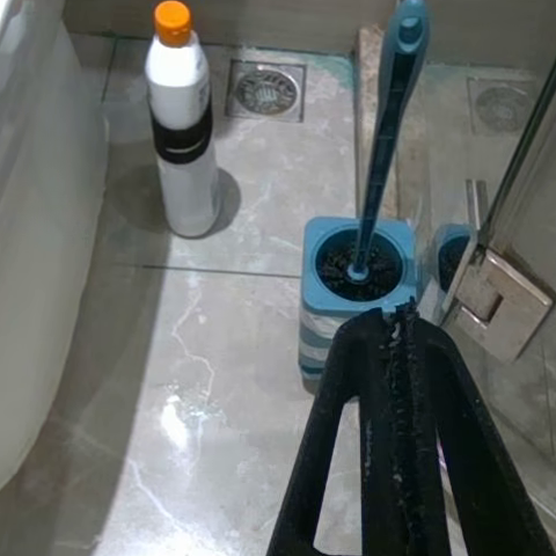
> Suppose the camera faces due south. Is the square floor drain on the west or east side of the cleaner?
west
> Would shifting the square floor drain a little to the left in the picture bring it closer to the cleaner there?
yes
